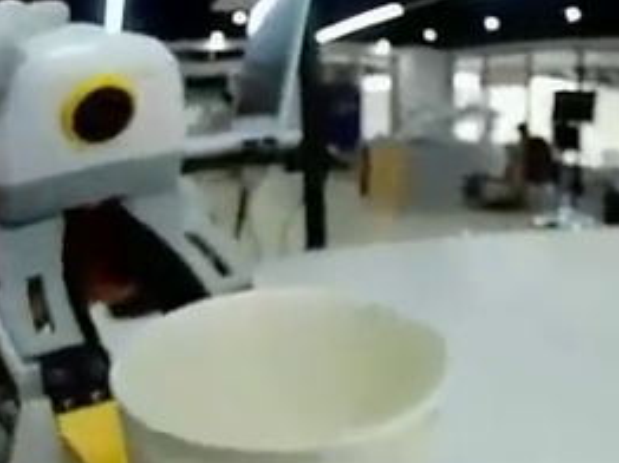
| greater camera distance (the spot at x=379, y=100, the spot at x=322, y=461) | the spot at x=379, y=100 |
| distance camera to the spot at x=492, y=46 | 5.82 m |
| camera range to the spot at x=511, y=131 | 5.66 m |
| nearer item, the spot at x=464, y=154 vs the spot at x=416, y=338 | the spot at x=416, y=338 |
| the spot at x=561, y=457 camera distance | 0.23 m |
